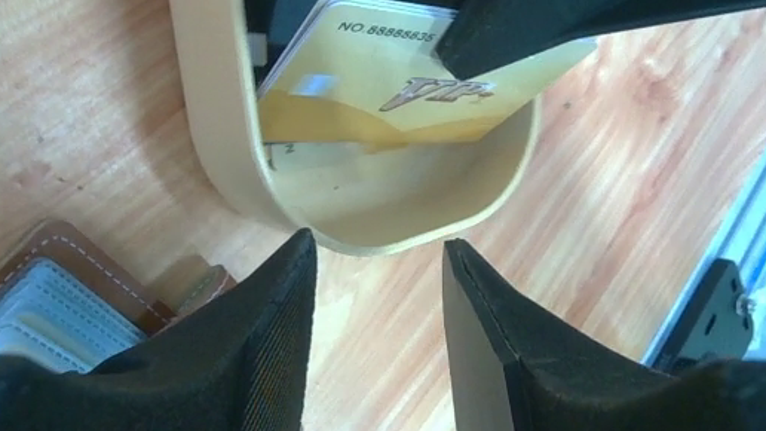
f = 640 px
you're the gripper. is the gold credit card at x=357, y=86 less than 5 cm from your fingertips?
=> Yes
